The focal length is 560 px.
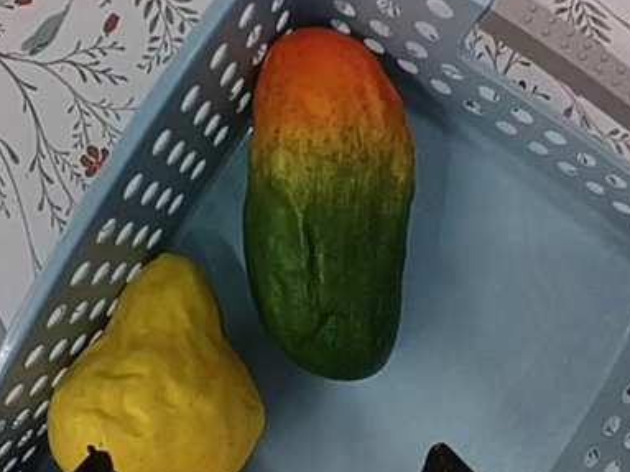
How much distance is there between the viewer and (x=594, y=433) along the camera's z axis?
205 mm

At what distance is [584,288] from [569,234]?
24 mm

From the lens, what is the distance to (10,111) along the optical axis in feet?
0.719

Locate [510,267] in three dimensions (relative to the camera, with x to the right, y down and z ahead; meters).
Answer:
(0.080, 0.014, 0.221)

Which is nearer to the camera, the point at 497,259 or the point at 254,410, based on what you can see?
the point at 254,410

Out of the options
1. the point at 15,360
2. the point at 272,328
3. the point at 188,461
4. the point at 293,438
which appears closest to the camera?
the point at 15,360

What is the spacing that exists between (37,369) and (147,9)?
157mm

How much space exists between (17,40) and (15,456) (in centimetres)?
18.0

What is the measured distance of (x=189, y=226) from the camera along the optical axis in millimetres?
218

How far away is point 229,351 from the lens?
0.192 meters

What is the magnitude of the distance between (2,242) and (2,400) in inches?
3.94

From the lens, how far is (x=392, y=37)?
7.38 inches

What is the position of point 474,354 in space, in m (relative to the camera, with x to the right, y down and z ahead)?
(0.065, 0.048, 0.220)

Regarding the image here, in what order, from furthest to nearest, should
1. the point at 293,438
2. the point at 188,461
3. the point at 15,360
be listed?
1. the point at 293,438
2. the point at 188,461
3. the point at 15,360

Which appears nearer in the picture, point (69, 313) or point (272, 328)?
point (69, 313)

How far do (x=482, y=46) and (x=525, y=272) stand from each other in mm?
100

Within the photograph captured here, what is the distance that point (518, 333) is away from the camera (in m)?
0.220

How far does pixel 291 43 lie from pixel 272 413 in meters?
0.141

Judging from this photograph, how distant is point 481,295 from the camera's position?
22.0 centimetres

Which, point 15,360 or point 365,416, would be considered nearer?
point 15,360

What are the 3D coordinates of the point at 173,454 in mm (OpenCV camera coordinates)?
(-41, 66, 156)

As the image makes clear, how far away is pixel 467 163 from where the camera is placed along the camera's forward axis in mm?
222

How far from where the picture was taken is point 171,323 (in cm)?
18.0
